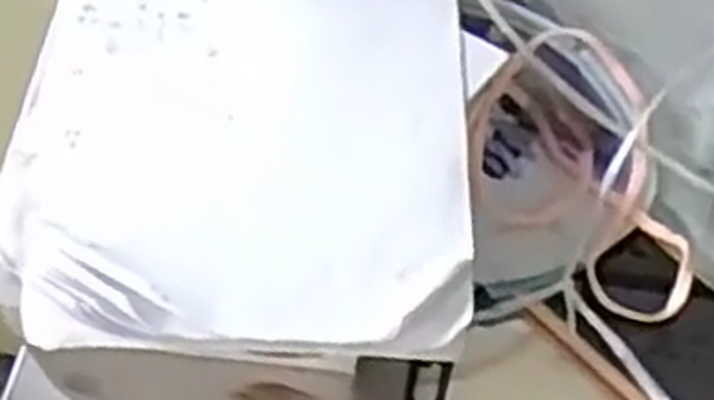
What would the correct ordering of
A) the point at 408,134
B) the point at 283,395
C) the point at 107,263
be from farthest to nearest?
the point at 283,395 → the point at 408,134 → the point at 107,263

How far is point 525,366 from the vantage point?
639 millimetres

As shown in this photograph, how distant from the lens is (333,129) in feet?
1.869

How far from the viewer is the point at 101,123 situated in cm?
56.6

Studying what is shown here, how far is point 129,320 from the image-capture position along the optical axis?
0.502 m

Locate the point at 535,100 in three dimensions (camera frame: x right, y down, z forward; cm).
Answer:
(10.0, -5.6, 69.9)

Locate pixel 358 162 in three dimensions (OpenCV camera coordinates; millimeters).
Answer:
(1, -17, 559)

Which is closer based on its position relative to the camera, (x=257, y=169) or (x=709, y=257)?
(x=257, y=169)

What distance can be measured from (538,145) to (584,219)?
0.186 feet

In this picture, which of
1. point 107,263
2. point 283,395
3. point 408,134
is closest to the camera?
point 107,263

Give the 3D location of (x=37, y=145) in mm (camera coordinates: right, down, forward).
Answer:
(-144, -24, 559)

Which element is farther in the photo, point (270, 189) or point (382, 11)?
point (382, 11)

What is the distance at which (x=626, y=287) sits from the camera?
0.622 meters

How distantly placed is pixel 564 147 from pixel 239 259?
0.228 m

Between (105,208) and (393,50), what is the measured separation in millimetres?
159

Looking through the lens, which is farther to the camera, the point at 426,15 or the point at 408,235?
the point at 426,15

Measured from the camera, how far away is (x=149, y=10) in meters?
0.611

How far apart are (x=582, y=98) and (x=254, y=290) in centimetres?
22.3

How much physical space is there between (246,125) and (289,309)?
100 millimetres

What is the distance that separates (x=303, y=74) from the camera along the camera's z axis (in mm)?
588

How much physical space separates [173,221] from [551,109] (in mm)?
258

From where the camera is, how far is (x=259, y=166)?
557 mm

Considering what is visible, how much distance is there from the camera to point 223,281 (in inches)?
20.27
